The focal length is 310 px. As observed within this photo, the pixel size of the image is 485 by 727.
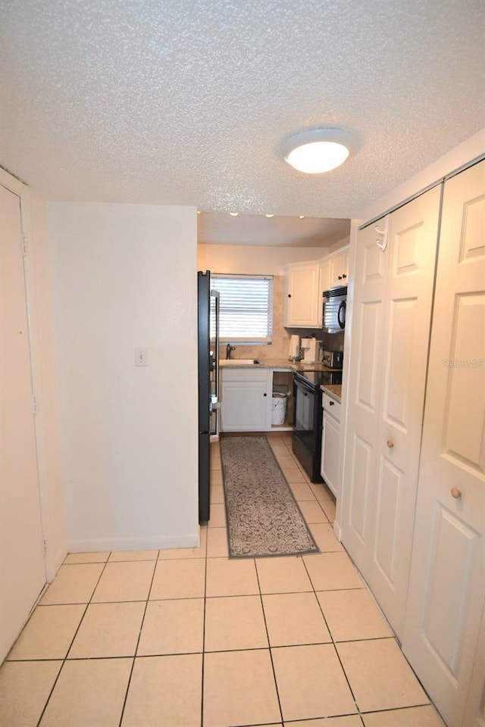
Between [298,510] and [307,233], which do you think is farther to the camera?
[307,233]

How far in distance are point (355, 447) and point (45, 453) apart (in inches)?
72.2

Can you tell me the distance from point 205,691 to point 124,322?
1.80m

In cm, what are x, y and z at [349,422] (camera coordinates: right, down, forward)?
(70, 39, 204)

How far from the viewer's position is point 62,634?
1498 mm

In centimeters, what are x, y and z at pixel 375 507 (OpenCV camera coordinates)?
(73, 79, 172)

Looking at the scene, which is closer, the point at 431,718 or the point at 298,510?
the point at 431,718

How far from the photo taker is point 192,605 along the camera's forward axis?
1.67 meters

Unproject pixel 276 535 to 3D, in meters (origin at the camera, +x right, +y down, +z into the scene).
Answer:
(0.25, 1.23, 2.23)

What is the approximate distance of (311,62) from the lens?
2.69 ft

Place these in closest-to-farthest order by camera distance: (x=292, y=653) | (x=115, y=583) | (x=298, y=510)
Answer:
1. (x=292, y=653)
2. (x=115, y=583)
3. (x=298, y=510)

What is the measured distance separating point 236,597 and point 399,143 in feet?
7.50

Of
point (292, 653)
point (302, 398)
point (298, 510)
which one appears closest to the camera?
point (292, 653)

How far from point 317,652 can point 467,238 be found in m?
1.87

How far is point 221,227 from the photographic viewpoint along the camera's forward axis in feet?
10.5

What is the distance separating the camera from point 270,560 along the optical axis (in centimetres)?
200

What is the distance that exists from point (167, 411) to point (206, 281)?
0.87 m

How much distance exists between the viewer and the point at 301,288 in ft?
12.5

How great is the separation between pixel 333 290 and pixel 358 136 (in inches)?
75.7

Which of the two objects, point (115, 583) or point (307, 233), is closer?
point (115, 583)

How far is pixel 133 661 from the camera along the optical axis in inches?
54.7

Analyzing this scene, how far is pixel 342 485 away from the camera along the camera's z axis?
84.6 inches

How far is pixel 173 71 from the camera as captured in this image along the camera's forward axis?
85 cm
